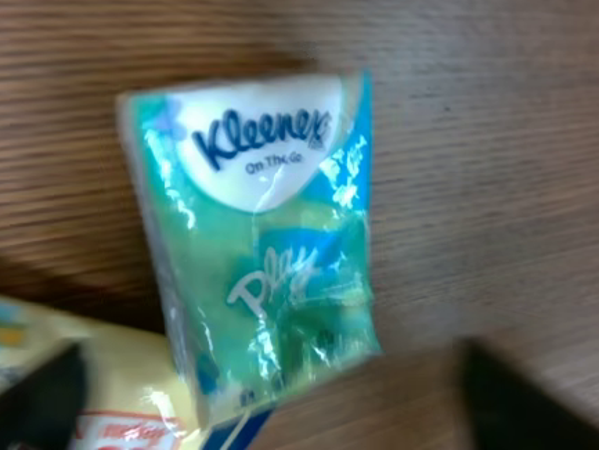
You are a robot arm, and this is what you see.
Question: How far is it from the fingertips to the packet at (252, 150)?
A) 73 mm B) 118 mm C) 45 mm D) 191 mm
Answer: C)

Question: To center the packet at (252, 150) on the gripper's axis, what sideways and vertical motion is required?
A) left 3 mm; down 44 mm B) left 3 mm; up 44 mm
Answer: B)

